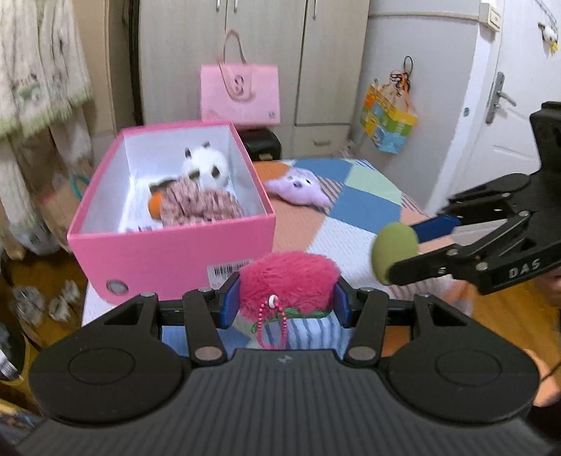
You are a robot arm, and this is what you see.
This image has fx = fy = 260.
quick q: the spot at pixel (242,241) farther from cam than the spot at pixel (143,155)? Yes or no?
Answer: No
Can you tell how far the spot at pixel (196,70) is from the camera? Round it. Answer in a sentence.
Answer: The estimated depth of the spot at pixel (196,70) from the camera is 0.88 metres.
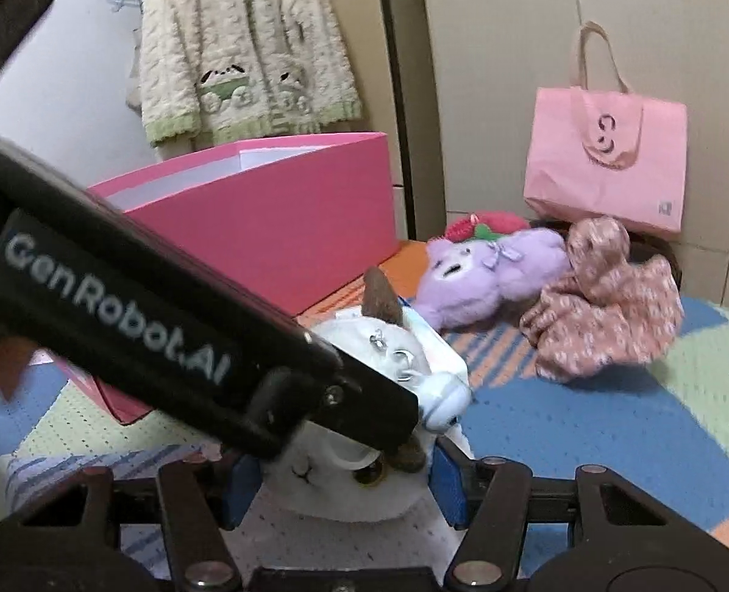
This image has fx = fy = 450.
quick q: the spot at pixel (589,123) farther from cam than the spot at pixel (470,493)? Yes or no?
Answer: Yes
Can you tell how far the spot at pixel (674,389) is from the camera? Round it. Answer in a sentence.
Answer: The estimated depth of the spot at pixel (674,389) from the camera is 0.20 metres.
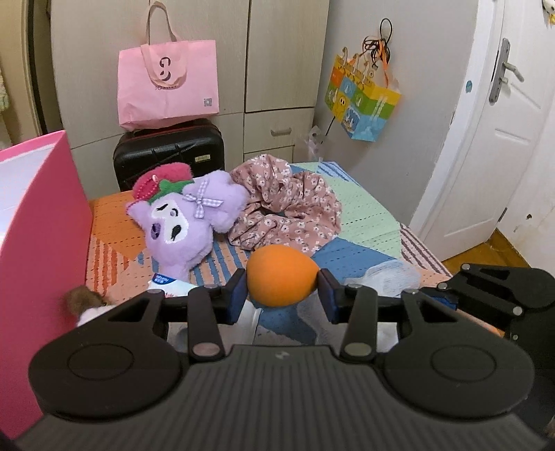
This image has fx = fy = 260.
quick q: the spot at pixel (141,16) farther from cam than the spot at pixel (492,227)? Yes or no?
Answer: No
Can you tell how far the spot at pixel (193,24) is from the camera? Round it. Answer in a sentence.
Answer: The estimated depth of the spot at pixel (193,24) from the camera is 0.64 metres.
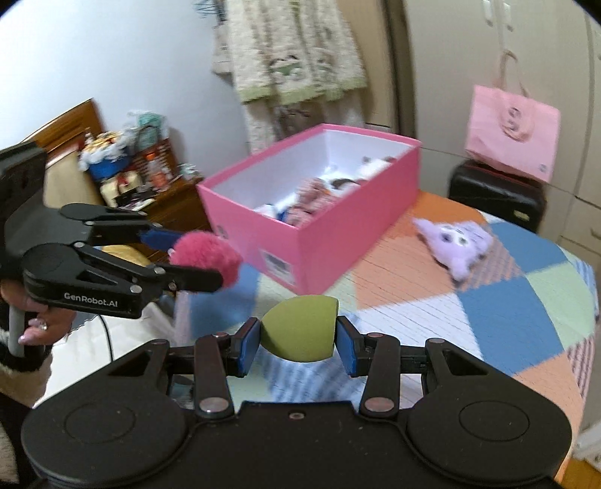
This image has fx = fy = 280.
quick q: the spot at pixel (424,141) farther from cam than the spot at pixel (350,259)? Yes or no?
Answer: Yes
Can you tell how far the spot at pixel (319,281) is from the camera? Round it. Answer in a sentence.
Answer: The estimated depth of the spot at pixel (319,281) from the camera is 0.31 metres.
